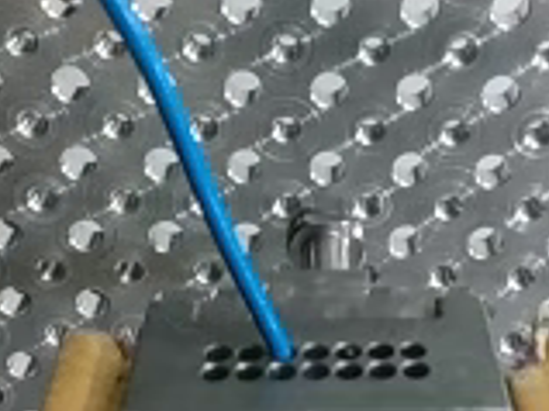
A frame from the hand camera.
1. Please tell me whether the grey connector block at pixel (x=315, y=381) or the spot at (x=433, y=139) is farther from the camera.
The spot at (x=433, y=139), by depth.
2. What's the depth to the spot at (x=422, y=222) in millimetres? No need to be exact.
Depth: 257 mm.
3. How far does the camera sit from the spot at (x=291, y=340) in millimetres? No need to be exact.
Maybe 128 mm.
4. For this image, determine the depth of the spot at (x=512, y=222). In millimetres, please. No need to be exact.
255 mm or so.
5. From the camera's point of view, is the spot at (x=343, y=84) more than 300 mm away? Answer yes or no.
no
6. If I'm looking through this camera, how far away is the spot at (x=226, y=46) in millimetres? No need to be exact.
Roughly 238 mm from the viewpoint.
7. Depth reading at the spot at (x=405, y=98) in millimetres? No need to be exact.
That's 242 mm.
